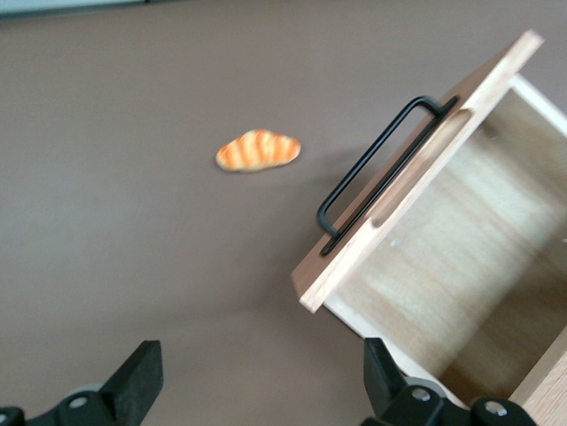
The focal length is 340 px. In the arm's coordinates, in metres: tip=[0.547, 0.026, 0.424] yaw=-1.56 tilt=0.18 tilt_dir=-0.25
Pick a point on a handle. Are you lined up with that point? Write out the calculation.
Handle: at (428, 102)
Going straight down, the gripper lands at: (266, 251)
Gap right in the image ≈ 0.159 m
Gap up in the image ≈ 0.161 m
Image right, in the arm's axes = (cos(yaw), sin(yaw)) = (cos(-1.56), sin(-1.56)) = (0.011, -1.000)
Image up, in the arm's axes = (-sin(yaw), cos(yaw)) = (1.000, 0.011)
Move = gap right * image right + gap up * image up = 0.159 * (0.011, -1.000) + 0.161 * (1.000, 0.011) = (0.163, -0.157) m
New position = tip + move = (0.547, 0.026) + (0.163, -0.157) = (0.710, -0.131) m
Distance to move = sqrt(0.163^2 + (-0.157)^2) = 0.226 m
Lined up (within 0.02 m)? 0.226 >= 0.02, so no
